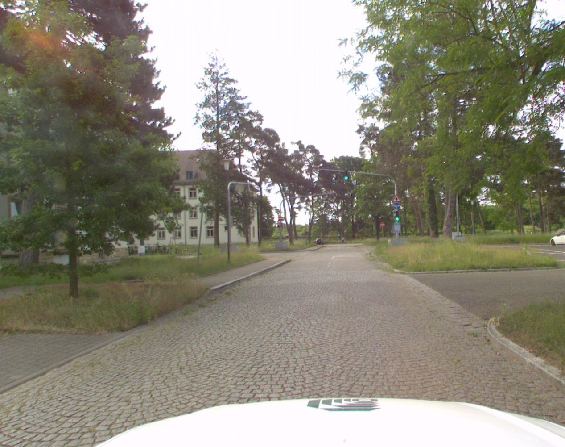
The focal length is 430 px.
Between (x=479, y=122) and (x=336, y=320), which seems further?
(x=336, y=320)

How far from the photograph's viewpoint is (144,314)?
919 cm

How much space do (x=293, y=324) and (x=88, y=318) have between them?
165 inches

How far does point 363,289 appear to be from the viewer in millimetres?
11863

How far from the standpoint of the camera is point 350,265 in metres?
21.7

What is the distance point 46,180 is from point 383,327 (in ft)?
27.3

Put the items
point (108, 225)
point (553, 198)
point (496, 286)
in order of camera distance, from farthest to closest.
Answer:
point (553, 198) → point (496, 286) → point (108, 225)

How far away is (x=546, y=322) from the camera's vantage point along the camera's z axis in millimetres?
5584

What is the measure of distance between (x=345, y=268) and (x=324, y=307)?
36.6 ft

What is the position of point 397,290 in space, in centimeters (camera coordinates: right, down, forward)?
(325, 184, 1163)

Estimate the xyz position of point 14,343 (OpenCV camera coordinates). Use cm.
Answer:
(-435, 198, 776)

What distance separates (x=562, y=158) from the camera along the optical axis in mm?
52351

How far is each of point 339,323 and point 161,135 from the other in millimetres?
7280

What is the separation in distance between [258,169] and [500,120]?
57981mm

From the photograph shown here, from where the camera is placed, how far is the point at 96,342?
7.63 m

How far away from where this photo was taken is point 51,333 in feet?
27.6

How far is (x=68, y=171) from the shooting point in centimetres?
1163

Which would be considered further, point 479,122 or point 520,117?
point 479,122

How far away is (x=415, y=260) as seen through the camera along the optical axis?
18.0 metres

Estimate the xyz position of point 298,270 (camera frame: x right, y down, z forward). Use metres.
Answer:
(0.87, 2.24, 20.85)

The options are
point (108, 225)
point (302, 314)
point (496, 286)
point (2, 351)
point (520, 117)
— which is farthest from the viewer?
point (496, 286)

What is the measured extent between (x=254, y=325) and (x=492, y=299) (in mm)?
5401

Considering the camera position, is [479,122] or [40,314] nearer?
[479,122]
